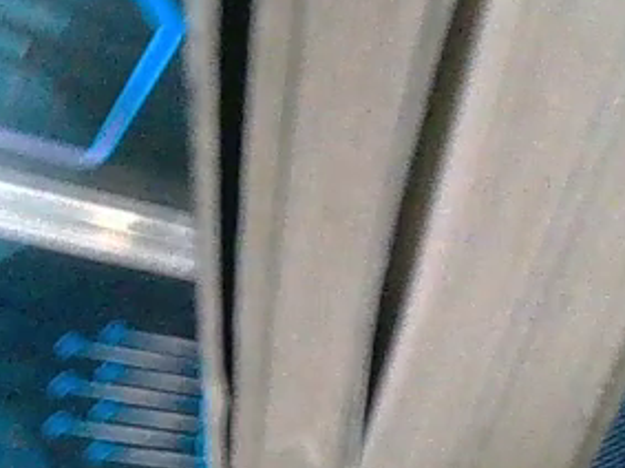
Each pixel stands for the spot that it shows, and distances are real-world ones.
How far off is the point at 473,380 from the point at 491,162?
0.046 ft

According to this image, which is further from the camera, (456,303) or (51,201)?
(51,201)

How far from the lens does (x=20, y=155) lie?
0.755 metres

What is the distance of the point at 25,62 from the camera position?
0.639 metres

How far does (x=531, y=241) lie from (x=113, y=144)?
706mm

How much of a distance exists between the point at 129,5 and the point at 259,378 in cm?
56.0

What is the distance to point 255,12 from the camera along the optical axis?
5.2 centimetres

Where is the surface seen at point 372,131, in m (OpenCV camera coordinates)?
(0.004, -0.006, 0.053)

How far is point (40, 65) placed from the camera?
640mm

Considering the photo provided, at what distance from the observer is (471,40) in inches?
2.06

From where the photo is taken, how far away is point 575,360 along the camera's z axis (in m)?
0.055

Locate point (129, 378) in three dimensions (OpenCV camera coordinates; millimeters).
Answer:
(-168, 134, 793)

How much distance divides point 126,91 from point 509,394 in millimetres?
639

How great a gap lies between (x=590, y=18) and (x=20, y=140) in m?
0.731

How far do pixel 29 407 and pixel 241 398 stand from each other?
2.436 ft

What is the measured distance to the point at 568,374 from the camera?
0.055 meters

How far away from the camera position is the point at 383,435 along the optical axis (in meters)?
0.055

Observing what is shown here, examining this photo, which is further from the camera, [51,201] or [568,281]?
[51,201]

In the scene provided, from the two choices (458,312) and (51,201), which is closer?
(458,312)

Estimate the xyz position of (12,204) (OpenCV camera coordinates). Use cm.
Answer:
(-26.8, -2.5, 78.5)

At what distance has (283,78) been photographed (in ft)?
0.172
